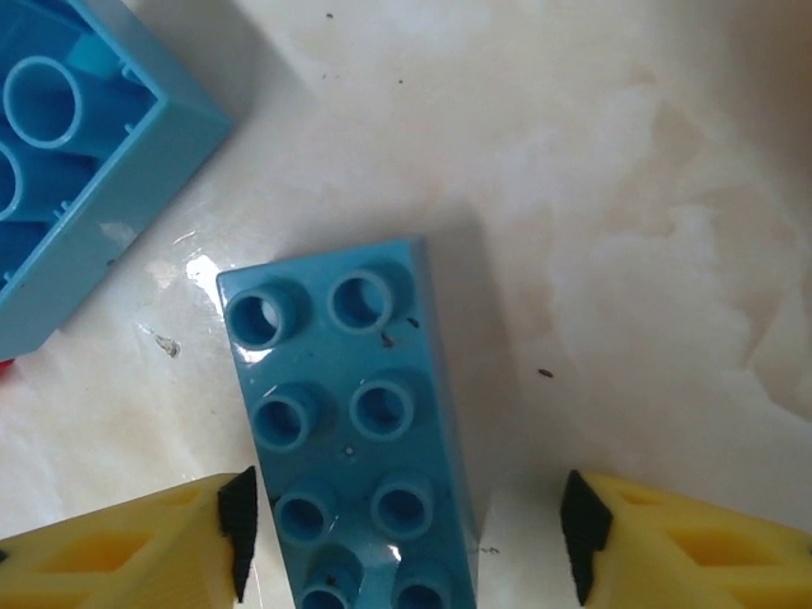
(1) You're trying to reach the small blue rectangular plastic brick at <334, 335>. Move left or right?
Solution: Confirmed: left.
